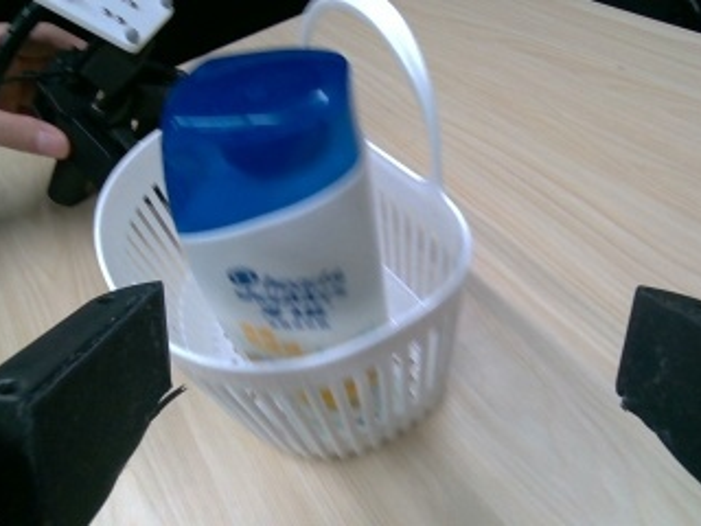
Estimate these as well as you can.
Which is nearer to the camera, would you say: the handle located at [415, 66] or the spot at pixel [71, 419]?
The spot at pixel [71, 419]
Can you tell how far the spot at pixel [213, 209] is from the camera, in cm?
11.9cm
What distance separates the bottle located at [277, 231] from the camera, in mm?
120mm
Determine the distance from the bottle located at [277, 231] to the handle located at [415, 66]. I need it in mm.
72mm
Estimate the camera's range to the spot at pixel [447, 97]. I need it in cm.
38.9cm
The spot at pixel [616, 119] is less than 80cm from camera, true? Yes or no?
Yes
